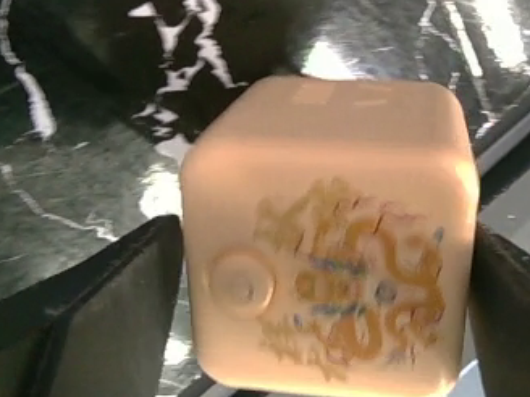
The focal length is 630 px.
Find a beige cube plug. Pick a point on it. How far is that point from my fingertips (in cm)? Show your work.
Where the fingertips would meet: pixel (320, 233), depth ≈ 14.9 cm
Beige cube plug: pixel (332, 189), depth ≈ 11.6 cm
Forward = object depth − fingertip depth = 11.6 − 14.9 = -3.3 cm
Right of the fingertips ≈ 0.3 cm
Down from the fingertips ≈ -1.2 cm
Straight-line distance = √(forward² + right² + down²) = √((-3.3)² + 0.3² + (-1.2)²) = 3.5 cm
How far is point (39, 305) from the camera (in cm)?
8.8
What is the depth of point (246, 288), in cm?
12.4
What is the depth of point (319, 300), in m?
0.12
